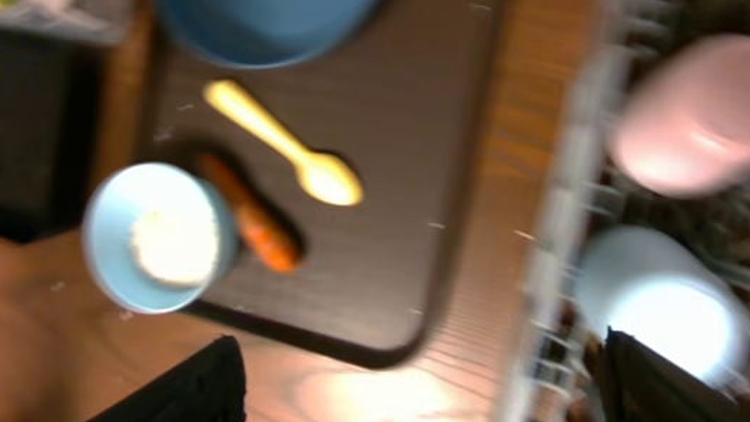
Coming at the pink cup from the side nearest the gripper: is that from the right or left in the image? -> left
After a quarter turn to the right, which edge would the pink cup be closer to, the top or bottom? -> bottom
